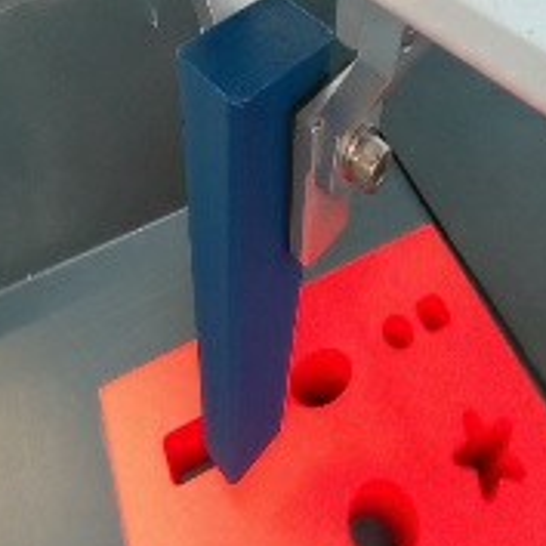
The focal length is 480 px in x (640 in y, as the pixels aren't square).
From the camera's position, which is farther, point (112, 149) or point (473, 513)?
point (112, 149)

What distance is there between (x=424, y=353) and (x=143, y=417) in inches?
6.51

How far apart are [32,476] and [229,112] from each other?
276mm

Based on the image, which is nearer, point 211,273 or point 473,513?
point 211,273

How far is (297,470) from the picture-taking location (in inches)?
10.03

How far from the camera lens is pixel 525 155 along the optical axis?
1.142 ft

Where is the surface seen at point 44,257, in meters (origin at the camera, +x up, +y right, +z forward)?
(0.009, -0.180, 0.375)

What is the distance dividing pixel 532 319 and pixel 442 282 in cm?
7.7

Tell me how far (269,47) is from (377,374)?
194 mm

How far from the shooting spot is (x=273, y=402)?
20.8 centimetres

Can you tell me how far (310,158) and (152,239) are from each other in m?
0.292

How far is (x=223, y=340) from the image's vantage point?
0.524 ft

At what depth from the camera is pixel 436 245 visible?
32.1cm

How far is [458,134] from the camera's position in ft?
1.270

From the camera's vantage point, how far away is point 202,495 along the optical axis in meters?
0.249

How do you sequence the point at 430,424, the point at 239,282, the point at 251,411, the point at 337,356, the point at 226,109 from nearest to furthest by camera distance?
the point at 226,109 < the point at 239,282 < the point at 251,411 < the point at 430,424 < the point at 337,356

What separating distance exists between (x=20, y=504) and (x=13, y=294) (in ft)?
0.424

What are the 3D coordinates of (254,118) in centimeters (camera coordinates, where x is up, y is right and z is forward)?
(2.6, -0.4, 11.0)

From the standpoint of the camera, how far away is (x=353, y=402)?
0.892 feet

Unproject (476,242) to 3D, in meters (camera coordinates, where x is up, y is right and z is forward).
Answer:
(0.017, 0.154, 0.367)

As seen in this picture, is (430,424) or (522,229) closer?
(430,424)

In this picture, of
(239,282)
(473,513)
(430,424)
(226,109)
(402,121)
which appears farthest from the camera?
(402,121)

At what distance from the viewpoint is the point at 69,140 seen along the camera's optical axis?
0.347 m
